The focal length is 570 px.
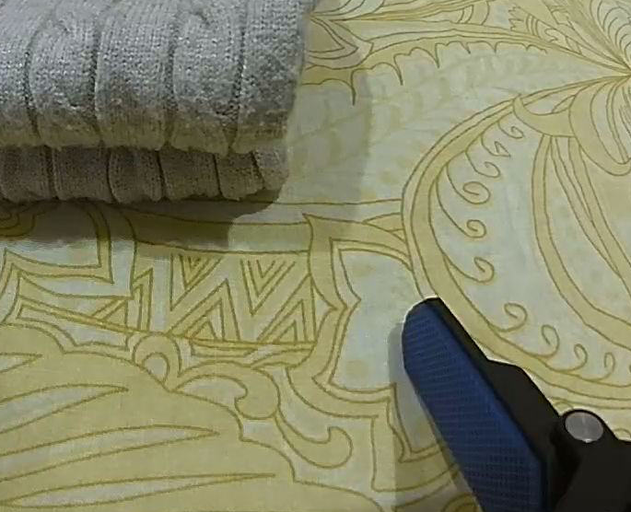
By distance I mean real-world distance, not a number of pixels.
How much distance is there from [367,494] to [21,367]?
0.239 feet

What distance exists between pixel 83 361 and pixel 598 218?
0.140 metres

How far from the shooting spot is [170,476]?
100 mm

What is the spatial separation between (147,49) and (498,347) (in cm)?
10.0

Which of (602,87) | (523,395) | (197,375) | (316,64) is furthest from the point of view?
(602,87)

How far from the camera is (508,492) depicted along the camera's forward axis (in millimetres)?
79

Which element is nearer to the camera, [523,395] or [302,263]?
[523,395]

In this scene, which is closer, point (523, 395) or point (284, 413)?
point (523, 395)

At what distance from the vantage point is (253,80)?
10.1 centimetres

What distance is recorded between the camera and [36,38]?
0.092 meters

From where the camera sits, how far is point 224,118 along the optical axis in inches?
4.03

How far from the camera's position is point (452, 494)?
109 millimetres

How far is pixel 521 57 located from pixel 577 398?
11.6 cm

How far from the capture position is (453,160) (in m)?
0.152

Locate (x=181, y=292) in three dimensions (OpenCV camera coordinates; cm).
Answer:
(-2.8, 0.8, 11.8)

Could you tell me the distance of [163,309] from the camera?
0.378ft

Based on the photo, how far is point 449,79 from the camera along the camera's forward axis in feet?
0.551

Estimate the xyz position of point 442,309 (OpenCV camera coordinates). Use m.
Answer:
(0.026, 0.011, 0.112)

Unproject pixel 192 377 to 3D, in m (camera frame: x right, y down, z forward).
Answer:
(-0.023, 0.024, 0.110)

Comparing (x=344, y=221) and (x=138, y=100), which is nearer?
(x=138, y=100)

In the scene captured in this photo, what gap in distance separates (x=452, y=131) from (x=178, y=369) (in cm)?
9.9

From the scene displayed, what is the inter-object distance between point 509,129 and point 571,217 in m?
0.033

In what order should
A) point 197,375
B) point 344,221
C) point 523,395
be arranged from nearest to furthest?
point 523,395 → point 197,375 → point 344,221
